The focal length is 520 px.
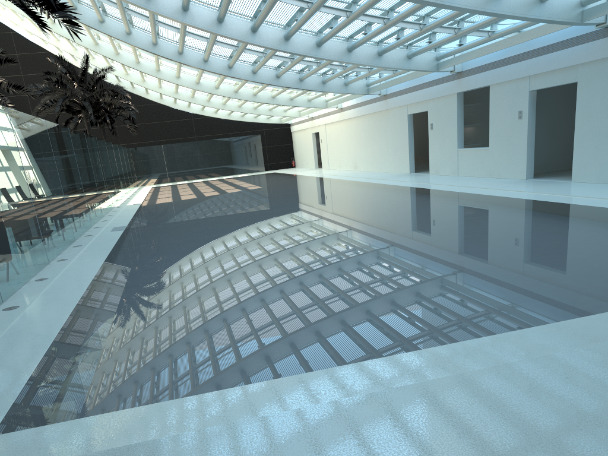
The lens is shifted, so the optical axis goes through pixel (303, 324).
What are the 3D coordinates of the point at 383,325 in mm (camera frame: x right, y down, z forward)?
(702, 12, 4584)

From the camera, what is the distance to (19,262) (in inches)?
305

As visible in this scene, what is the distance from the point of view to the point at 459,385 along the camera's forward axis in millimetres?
3275

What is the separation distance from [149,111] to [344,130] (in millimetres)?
16478

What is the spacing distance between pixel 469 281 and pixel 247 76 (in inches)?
708

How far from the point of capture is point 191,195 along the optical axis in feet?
76.5

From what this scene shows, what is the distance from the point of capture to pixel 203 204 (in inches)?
719

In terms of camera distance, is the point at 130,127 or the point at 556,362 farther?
the point at 130,127

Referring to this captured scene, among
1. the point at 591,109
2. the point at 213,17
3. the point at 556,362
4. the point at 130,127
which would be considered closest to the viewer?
the point at 556,362

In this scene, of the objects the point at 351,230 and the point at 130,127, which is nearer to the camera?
the point at 351,230

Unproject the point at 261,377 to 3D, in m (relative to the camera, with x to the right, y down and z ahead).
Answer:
(-0.31, 0.39, 3.81)

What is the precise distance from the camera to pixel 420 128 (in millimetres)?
28664

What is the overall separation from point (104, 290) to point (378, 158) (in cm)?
1959

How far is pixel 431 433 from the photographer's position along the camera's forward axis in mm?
2788

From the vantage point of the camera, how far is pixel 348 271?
6643 mm

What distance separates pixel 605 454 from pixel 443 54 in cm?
1601

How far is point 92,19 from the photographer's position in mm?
18657

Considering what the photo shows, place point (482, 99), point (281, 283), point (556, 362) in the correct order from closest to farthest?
point (556, 362) < point (281, 283) < point (482, 99)

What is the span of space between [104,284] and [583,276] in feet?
20.0

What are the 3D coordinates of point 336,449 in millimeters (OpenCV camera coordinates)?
(171, 662, 2732)

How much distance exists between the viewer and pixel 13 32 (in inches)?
1319

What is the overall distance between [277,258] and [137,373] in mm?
4094

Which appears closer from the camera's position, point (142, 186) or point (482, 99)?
point (482, 99)
